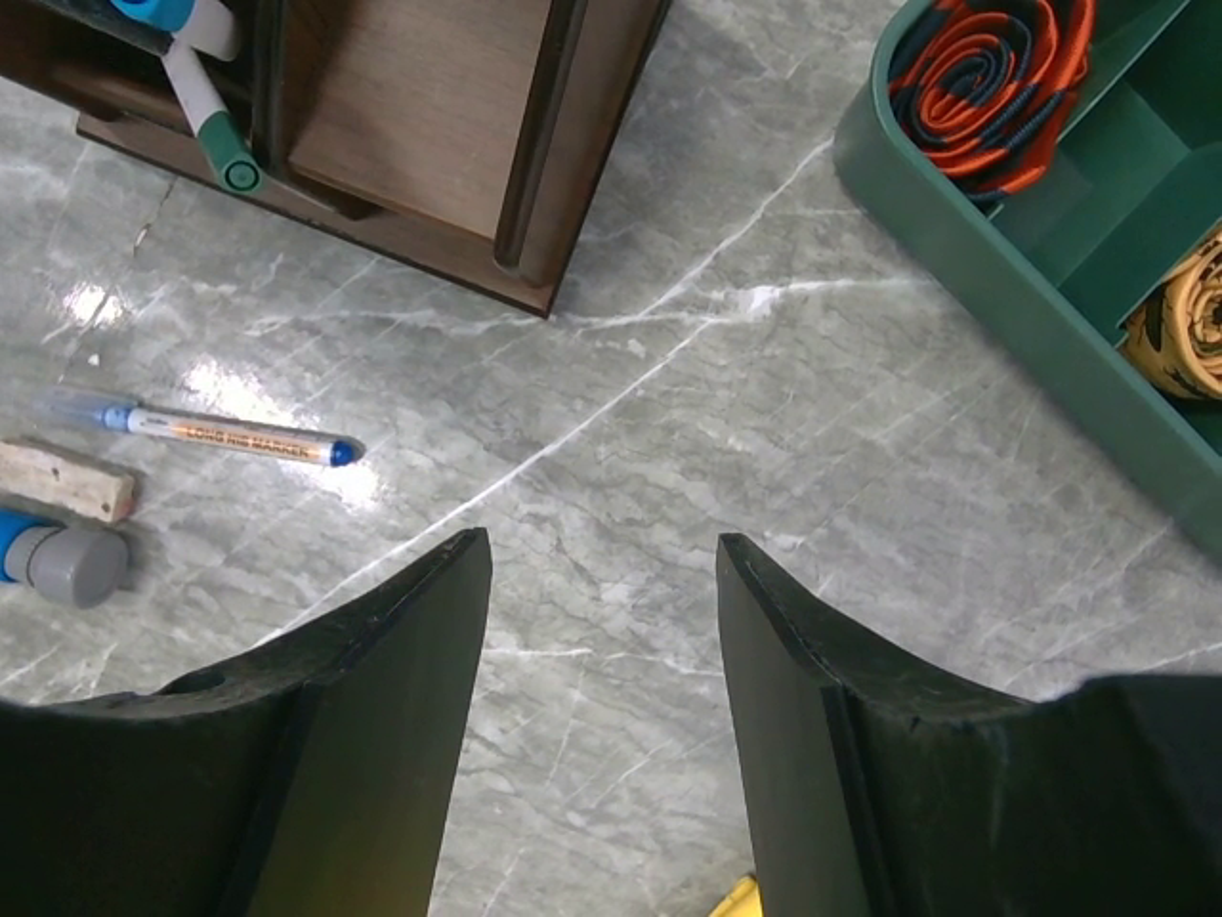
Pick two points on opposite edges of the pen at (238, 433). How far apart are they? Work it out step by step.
Physical size ≈ 13.9 cm
Edges: (41, 401), (358, 454)
Apparent size = √((358 − 41)² + (454 − 401)²) = 321 px
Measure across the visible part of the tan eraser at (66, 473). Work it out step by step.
Physical size ≈ 2.2 cm
Edges: (58, 504), (73, 453)
Apparent size = √((73 − 58)² + (504 − 453)²) = 53 px
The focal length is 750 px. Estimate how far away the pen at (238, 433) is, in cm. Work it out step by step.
Distance from the camera = focal length × physical size ÷ apparent size = 750 × 13.9 ÷ 321 = 32.5 cm
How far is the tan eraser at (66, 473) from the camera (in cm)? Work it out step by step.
Distance from the camera = focal length × physical size ÷ apparent size = 750 × 2.2 ÷ 53 = 31.1 cm
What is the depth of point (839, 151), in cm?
29.0
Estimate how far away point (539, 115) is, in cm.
19.9
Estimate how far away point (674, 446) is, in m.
0.322
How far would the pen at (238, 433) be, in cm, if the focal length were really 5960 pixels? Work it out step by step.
Distance from the camera = focal length × physical size ÷ apparent size = 5960 × 13.9 ÷ 321 = 258.1 cm
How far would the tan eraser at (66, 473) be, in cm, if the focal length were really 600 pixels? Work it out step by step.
Distance from the camera = focal length × physical size ÷ apparent size = 600 × 2.2 ÷ 53 = 24.9 cm
